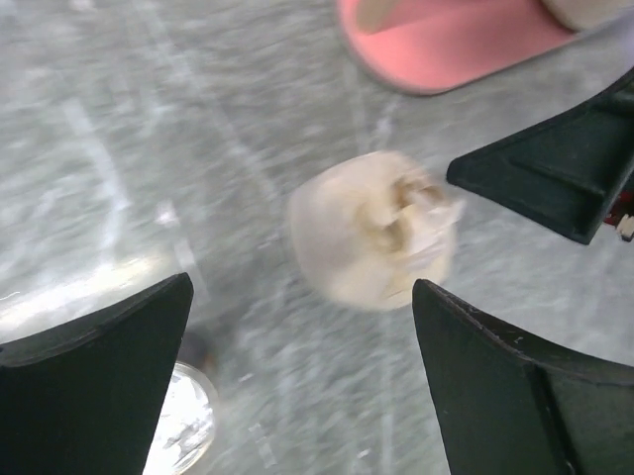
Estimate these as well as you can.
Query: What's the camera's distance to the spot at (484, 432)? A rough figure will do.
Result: Its depth is about 9 cm.
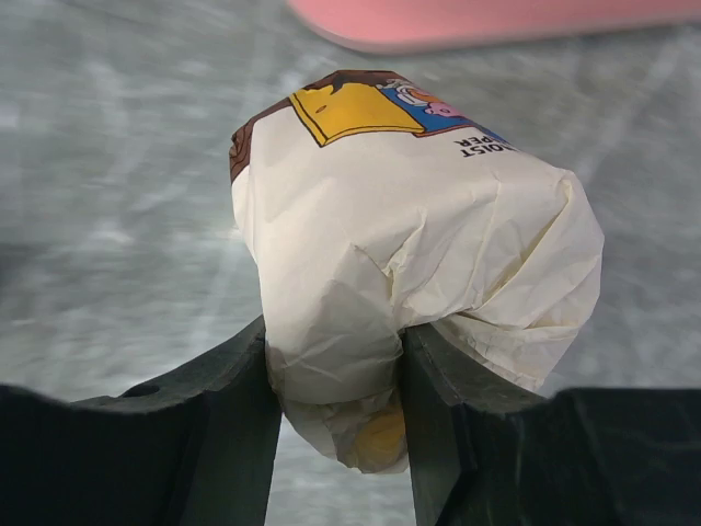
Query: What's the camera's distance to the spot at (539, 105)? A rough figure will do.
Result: Its depth is about 31 cm.
